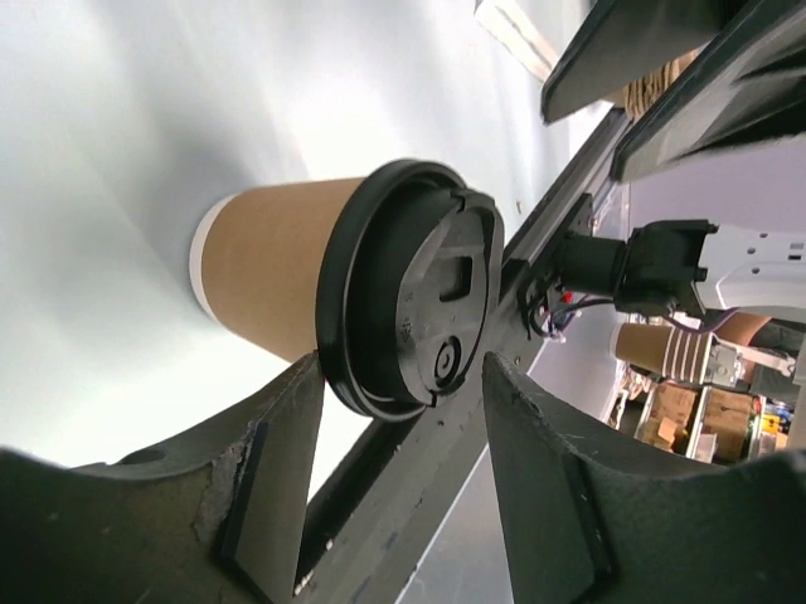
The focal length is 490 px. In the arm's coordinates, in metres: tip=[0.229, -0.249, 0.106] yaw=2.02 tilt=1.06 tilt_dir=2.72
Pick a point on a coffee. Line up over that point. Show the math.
Coffee: pixel (271, 283)
Going straight down, the gripper lands at: (401, 364)
Gap right in the image ~ -0.010 m
Gap up in the image ~ 0.020 m
Image right, in the arm's axes = (cos(yaw), sin(yaw)) = (cos(2.02), sin(2.02)) = (-0.434, 0.901)
Image up, in the arm's axes = (-sin(yaw), cos(yaw)) = (-0.901, -0.434)
Move = gap right * image right + gap up * image up = -0.010 * (-0.434, 0.901) + 0.020 * (-0.901, -0.434) = (-0.014, -0.018) m
Target = tip + move = (0.229, -0.249) + (-0.014, -0.018) = (0.215, -0.267) m
Length of the move = sqrt((-0.014)**2 + (-0.018)**2) = 0.023 m
Lined up to begin with (within 0.02 m)? 0.023 >= 0.02, so no
